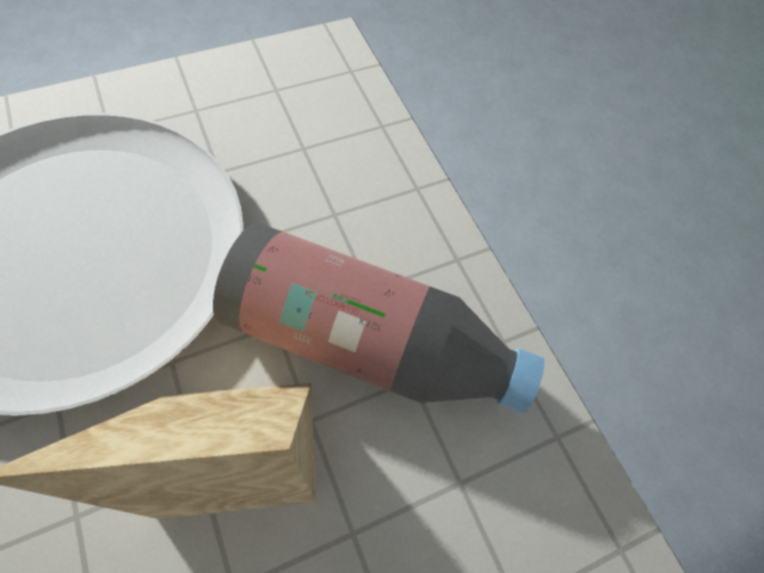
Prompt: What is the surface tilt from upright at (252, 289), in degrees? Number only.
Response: 57

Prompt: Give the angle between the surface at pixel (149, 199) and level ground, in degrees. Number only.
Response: 0

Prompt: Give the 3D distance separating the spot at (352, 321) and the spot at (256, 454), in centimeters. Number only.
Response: 11.6

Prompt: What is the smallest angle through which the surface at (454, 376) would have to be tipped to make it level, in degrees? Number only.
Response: 51

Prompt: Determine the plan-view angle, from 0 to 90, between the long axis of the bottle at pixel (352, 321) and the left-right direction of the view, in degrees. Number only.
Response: 21

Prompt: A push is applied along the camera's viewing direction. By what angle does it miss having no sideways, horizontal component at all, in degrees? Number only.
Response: 27

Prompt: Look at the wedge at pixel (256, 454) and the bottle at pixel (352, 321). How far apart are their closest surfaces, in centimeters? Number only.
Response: 1.3

